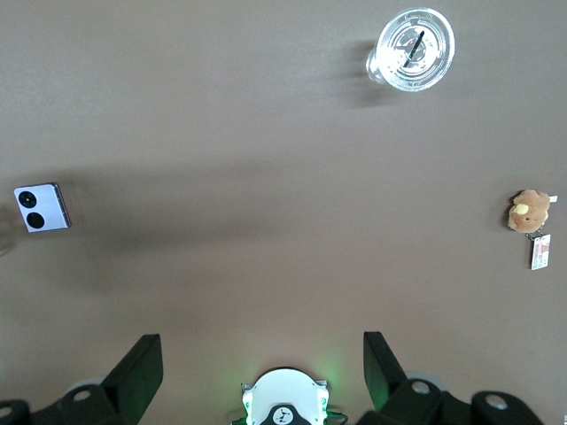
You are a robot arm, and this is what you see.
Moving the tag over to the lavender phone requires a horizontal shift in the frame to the left.
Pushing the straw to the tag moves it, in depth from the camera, farther
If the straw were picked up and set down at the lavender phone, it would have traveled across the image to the left.
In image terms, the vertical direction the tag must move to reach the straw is up.
